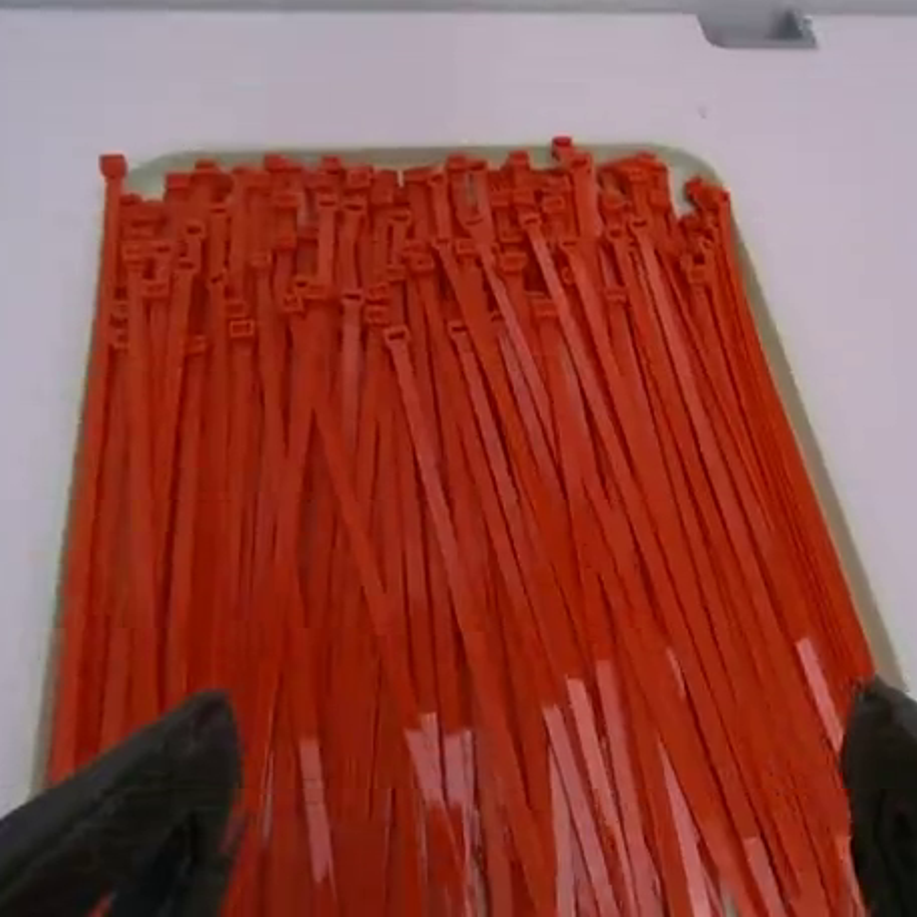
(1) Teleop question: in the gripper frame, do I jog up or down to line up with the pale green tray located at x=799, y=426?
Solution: Move the gripper down.
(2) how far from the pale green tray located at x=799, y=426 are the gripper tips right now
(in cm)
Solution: Something like 23.6cm.
